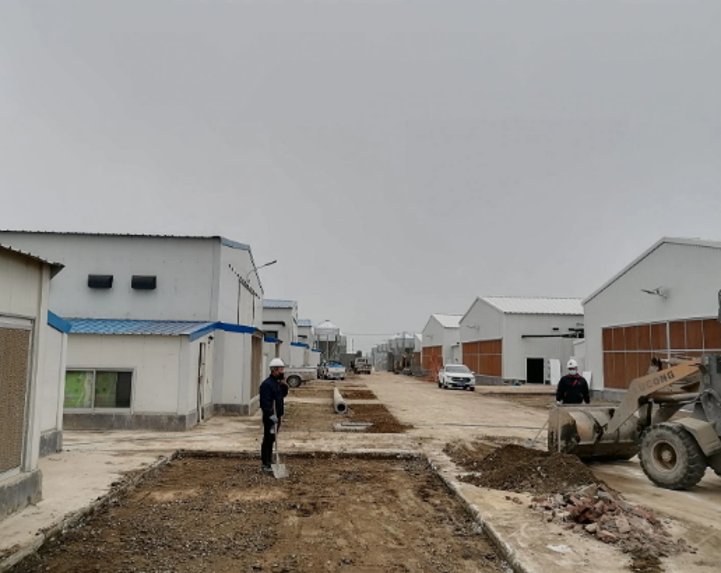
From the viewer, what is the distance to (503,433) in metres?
17.6

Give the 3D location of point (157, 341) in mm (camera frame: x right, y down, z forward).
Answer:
(-5700, 1553, 16919)

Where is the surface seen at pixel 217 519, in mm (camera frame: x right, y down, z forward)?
(-1907, 3102, 8035)

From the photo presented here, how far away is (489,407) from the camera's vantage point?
2727 cm

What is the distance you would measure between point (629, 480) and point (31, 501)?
9.74 meters

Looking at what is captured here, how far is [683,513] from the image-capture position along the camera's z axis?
27.9 ft

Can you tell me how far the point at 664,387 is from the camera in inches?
444

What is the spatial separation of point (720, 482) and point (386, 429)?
9.00 meters

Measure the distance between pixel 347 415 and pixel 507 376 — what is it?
26.4m

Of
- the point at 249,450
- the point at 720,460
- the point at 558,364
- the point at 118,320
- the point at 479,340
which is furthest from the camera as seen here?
the point at 479,340

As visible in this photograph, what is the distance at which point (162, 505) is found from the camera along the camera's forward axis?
28.6ft

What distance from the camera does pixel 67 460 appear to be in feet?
38.4

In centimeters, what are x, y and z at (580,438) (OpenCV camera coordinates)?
(436, 300, 1190)

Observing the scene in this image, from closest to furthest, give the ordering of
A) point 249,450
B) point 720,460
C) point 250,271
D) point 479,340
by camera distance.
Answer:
point 720,460
point 249,450
point 250,271
point 479,340

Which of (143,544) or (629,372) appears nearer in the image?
(143,544)

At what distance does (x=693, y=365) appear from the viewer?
1045 cm

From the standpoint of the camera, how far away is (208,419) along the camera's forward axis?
19668mm

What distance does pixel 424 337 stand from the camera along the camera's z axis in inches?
3067

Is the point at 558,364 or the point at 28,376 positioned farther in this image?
the point at 558,364

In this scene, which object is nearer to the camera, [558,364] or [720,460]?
[720,460]

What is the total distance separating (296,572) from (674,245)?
23.8 metres

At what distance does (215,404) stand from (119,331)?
18.0 ft

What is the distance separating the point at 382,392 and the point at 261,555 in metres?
31.1
